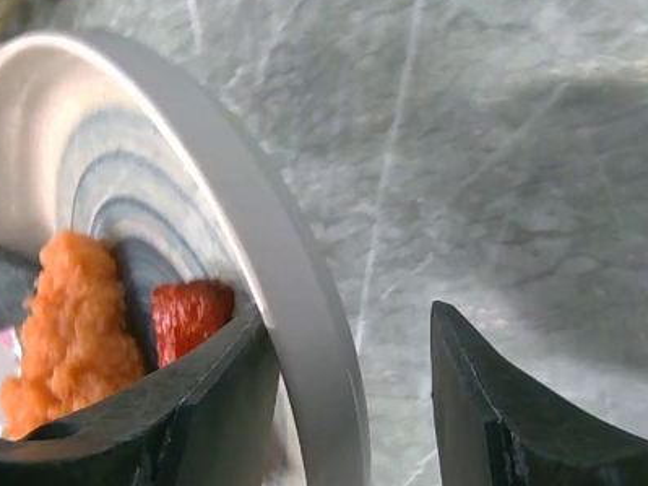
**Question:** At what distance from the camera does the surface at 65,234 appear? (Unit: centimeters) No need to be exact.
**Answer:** 21 cm.

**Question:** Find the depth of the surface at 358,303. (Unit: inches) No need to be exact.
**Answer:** 14 in.

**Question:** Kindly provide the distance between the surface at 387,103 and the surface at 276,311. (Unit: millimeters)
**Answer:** 223 mm.

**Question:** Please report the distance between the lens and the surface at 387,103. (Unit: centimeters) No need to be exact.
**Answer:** 33 cm.

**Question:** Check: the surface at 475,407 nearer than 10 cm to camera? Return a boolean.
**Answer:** True

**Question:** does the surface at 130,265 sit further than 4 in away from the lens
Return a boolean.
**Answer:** True

